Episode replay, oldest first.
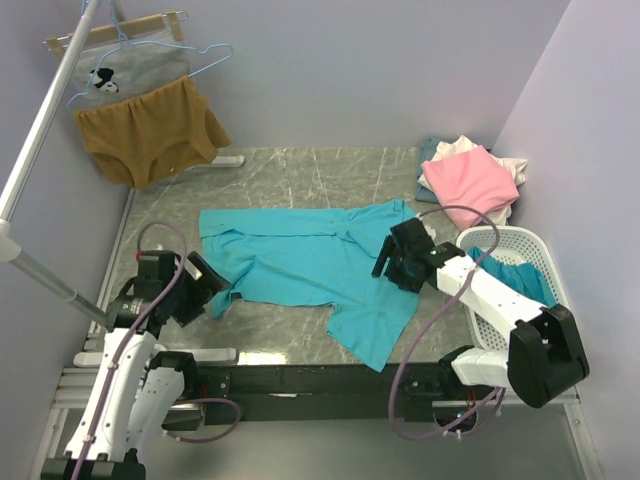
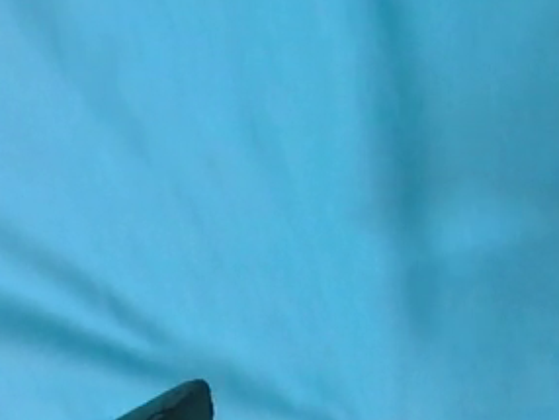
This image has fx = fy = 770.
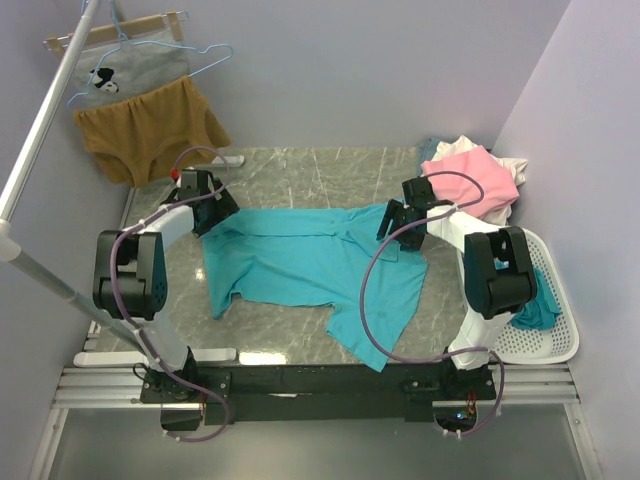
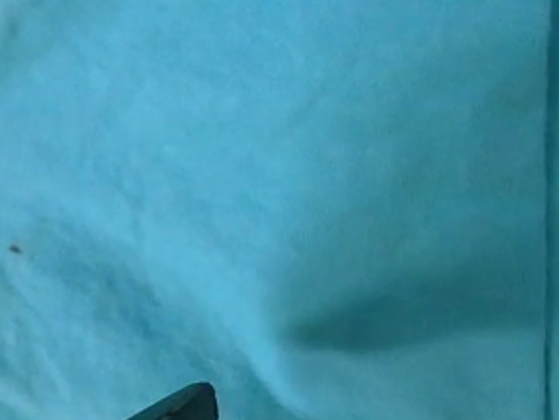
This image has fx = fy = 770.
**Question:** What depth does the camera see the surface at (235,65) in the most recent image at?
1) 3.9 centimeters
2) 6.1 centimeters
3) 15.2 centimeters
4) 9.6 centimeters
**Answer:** 3

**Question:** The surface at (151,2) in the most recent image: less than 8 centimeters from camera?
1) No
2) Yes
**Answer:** 1

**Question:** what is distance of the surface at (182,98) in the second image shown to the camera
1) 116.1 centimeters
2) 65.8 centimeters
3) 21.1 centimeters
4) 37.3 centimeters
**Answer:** 3

